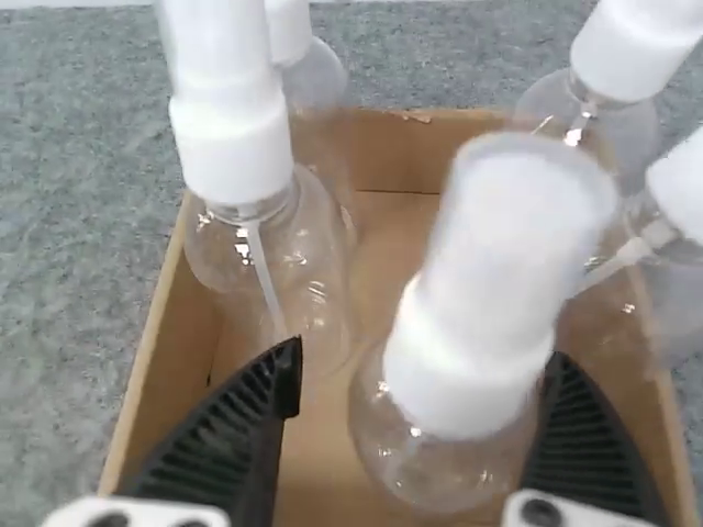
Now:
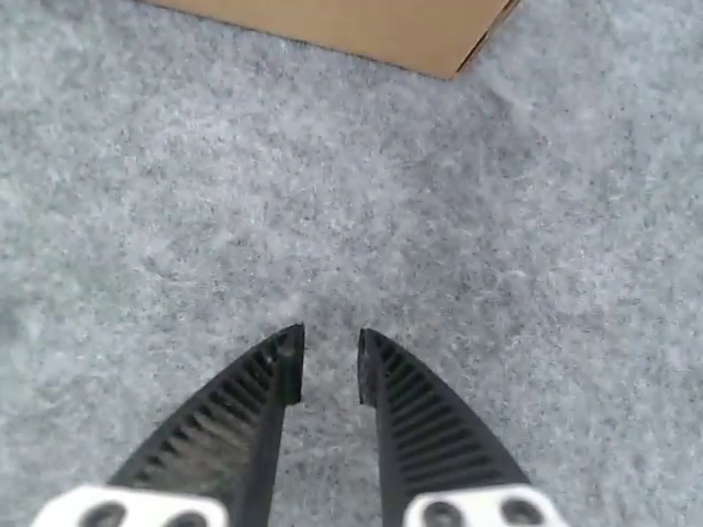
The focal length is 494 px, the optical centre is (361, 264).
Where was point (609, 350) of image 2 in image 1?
out of view
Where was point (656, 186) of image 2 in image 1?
out of view
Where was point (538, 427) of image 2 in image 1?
out of view
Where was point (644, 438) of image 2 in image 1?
out of view
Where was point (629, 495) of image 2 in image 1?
out of view
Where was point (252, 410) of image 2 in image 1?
on the gripper
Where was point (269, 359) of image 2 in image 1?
on the gripper
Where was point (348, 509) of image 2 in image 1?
out of view
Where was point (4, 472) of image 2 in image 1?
out of view
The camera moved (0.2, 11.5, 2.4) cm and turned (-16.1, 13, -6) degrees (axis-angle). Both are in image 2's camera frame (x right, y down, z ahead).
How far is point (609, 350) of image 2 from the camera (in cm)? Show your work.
Match in image 1: out of view, so can't triangulate
Estimated depth ≈ 16.6 cm
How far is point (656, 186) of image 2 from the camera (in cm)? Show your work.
Match in image 1: out of view, so can't triangulate
Estimated depth ≈ 18.1 cm
